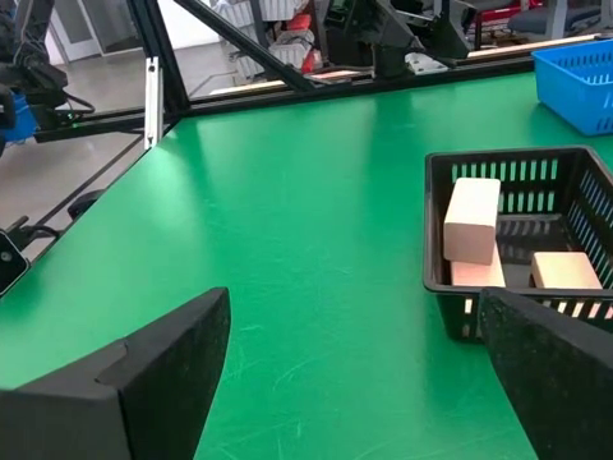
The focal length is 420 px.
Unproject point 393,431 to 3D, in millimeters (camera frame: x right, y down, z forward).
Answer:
(42, 96, 194)

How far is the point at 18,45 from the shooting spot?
656mm

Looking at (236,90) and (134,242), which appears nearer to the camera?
(134,242)

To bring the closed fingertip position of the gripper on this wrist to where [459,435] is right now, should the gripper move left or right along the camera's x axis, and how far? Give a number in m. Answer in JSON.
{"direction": "right", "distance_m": 0.058}

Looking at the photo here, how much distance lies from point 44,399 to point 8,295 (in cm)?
36.7

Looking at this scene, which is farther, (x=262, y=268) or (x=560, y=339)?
(x=262, y=268)

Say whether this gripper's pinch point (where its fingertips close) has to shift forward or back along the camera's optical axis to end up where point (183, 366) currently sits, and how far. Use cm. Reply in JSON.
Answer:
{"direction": "back", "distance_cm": 3.2}

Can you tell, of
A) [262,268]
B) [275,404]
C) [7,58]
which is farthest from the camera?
[7,58]

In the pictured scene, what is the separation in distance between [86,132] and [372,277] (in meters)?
0.67

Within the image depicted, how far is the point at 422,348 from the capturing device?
9.09 inches

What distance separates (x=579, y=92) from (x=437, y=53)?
0.15 meters

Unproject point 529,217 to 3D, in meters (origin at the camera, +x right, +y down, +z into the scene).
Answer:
(0.168, -0.009, 0.306)

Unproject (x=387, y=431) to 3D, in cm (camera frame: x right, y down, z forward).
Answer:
(3.9, 9.6, 19.4)

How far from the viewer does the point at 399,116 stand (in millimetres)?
532

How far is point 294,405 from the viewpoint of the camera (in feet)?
0.70

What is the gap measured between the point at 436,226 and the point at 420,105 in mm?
350

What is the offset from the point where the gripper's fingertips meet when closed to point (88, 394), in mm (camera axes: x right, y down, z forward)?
(-41, 3, -54)

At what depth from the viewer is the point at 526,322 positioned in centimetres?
8.3

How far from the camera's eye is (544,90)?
1.521 feet

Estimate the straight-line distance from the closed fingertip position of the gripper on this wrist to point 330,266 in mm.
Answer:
196

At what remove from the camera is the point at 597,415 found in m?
0.07

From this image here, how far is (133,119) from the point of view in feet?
2.34

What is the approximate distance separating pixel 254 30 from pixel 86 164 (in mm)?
1750

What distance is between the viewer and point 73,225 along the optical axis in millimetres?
426

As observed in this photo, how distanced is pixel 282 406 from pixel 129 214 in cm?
29.4

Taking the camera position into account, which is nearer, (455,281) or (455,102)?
(455,281)

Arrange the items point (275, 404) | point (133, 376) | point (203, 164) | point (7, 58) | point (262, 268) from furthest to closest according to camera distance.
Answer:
point (7, 58)
point (203, 164)
point (262, 268)
point (275, 404)
point (133, 376)
